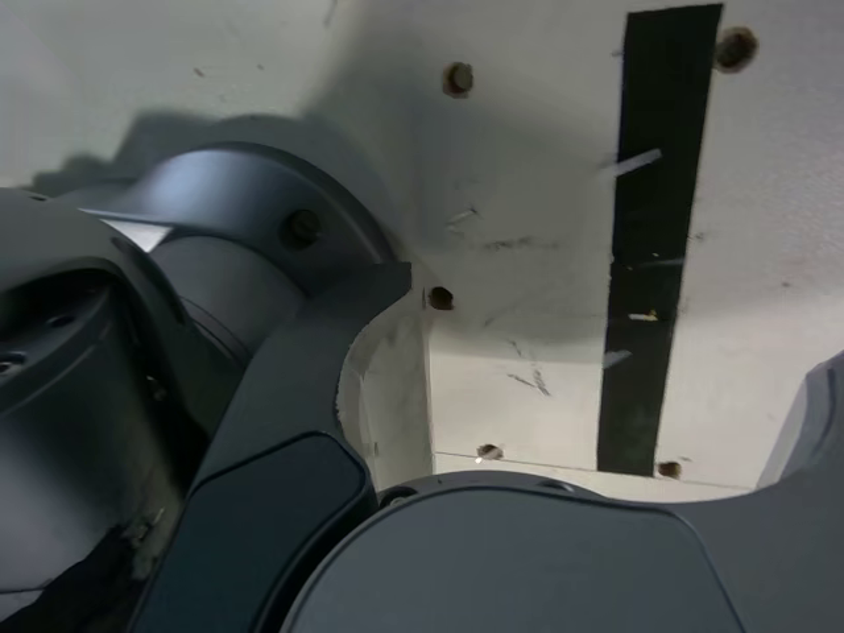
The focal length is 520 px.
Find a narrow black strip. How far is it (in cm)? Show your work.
Pixel: (654, 236)
Edges: (613, 230), (688, 241)
Span in the image = √((688 - 613)² + (241 - 230)²) = 76 px
True span ≈ 2.0 cm
Distance from the camera = focal length × true span / span in the image = 520 × 2.0 / 76 = 13.7 cm
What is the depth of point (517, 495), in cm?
6.1
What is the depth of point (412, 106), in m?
0.14
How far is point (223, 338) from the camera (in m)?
0.14
